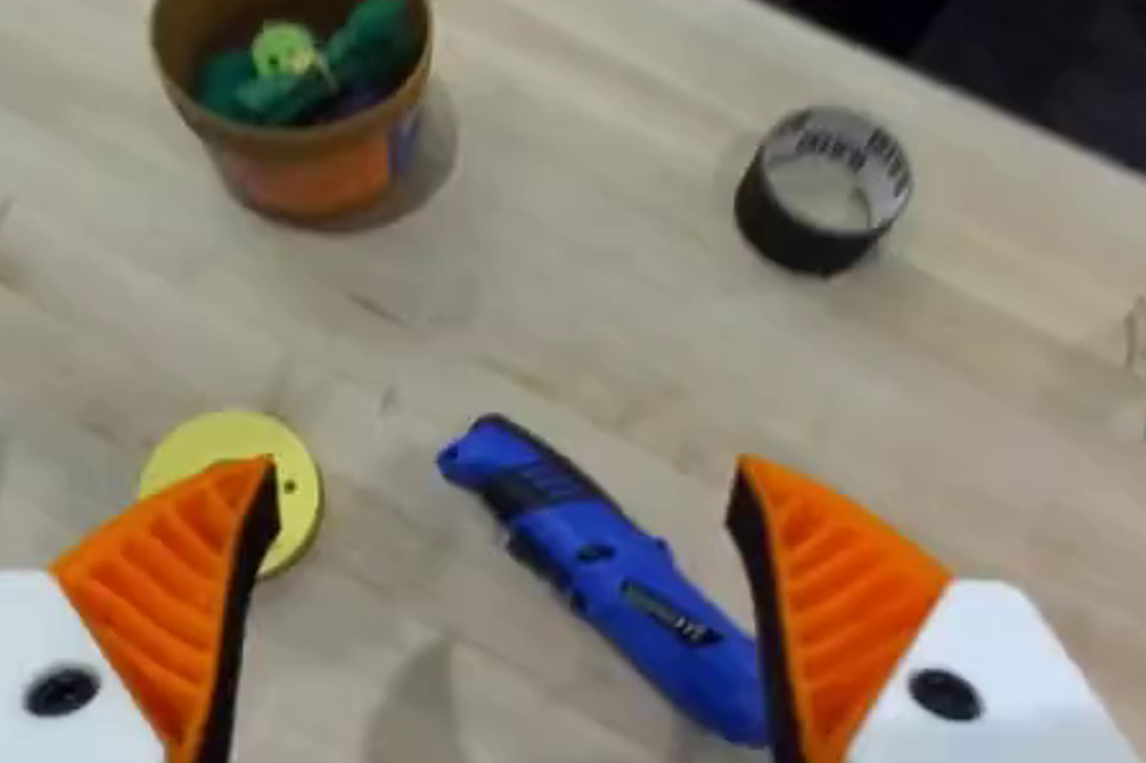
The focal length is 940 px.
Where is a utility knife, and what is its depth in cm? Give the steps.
Pixel: (610, 574)
Endpoints: (583, 618), (659, 538)
Size in pixels = √((659 − 583)² + (618 − 538)²) = 110 px
True size ≈ 5.3 cm
Distance from the camera = focal length × true size ÷ size in pixels = 940 × 5.3 ÷ 110 = 45.3 cm
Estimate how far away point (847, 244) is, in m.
0.511
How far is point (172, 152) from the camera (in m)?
0.549
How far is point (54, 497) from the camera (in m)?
0.481
